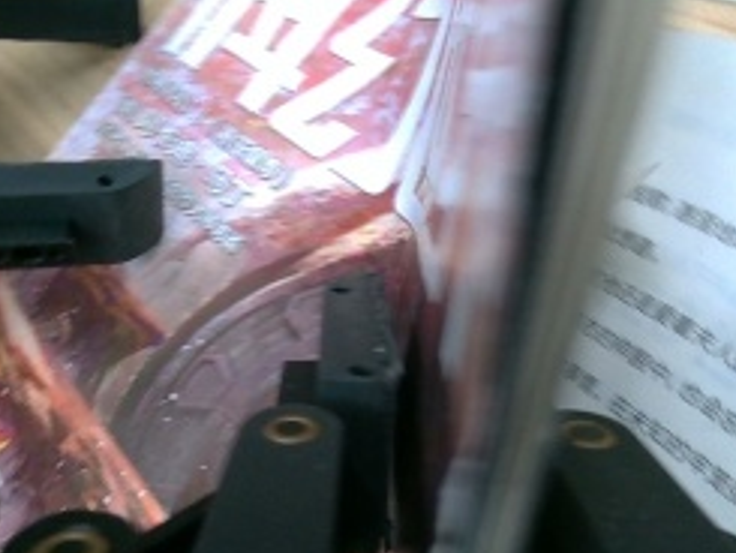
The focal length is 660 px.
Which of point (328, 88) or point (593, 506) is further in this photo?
point (328, 88)

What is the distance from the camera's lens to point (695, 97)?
126 mm

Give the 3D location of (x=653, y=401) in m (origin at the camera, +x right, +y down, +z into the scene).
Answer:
(0.048, 0.021, 0.111)

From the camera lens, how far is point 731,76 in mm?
125

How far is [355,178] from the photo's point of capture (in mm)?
143

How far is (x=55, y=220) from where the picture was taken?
0.406 ft

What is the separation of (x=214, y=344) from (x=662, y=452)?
0.086 meters

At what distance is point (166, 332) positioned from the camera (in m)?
0.140

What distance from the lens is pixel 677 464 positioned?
0.107m

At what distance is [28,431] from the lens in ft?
0.476

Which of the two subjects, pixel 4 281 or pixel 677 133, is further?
pixel 4 281

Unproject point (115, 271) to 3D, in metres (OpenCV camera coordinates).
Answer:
(-0.059, -0.001, 0.151)

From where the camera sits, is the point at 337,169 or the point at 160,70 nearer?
the point at 337,169

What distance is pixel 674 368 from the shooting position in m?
0.112

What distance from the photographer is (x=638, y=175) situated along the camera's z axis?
12.5 cm

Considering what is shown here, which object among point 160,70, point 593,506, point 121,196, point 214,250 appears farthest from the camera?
point 160,70

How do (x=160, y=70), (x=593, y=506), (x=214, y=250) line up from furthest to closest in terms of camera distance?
(x=160, y=70) > (x=214, y=250) > (x=593, y=506)

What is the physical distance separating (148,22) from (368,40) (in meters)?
0.068

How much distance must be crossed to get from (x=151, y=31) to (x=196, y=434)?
113mm

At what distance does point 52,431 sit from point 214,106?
0.283 feet

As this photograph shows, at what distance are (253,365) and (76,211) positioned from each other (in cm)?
4.5

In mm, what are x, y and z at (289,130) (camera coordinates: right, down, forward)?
(-18, -34, 153)

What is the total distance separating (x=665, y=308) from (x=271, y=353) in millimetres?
73
